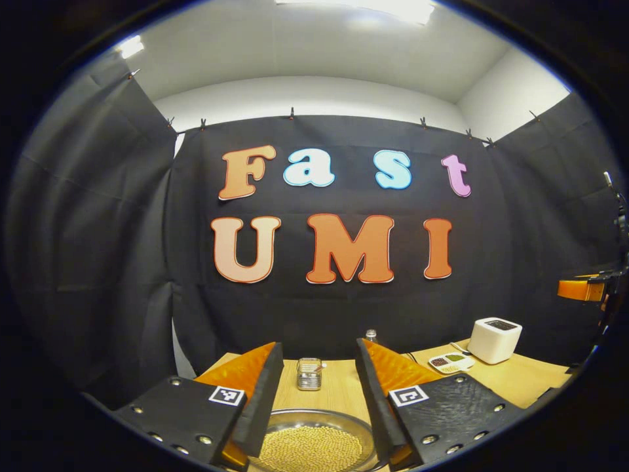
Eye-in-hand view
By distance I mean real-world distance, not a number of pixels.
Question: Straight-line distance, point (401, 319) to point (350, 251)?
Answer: Around 38.7 centimeters.

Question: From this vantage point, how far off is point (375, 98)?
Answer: Around 90.4 centimeters.

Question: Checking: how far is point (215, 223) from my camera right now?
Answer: Around 75.9 centimeters.

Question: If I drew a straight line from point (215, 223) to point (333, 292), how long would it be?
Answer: Around 54.5 centimeters.

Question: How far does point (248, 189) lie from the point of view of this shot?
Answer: Around 77.9 centimeters.

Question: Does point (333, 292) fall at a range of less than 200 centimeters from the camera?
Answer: Yes.

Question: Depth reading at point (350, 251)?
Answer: Around 75.3 centimeters.

